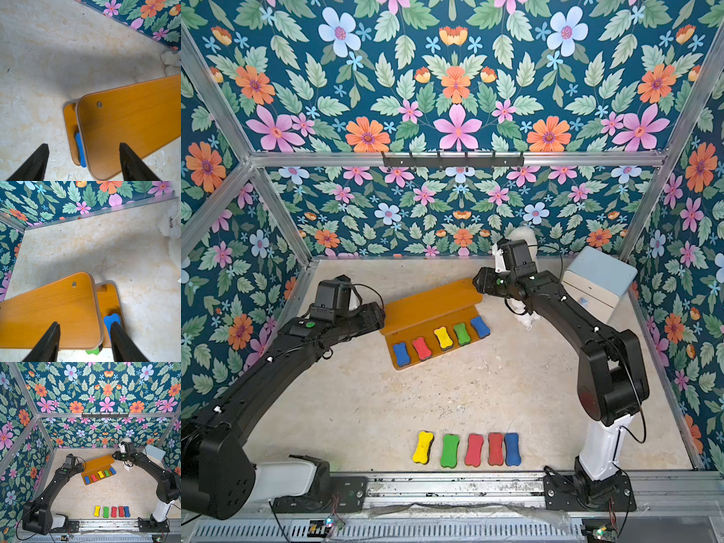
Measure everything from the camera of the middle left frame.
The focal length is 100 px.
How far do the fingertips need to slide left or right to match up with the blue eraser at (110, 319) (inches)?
right: 2.5 inches

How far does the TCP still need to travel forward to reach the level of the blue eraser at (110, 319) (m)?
0.093 metres

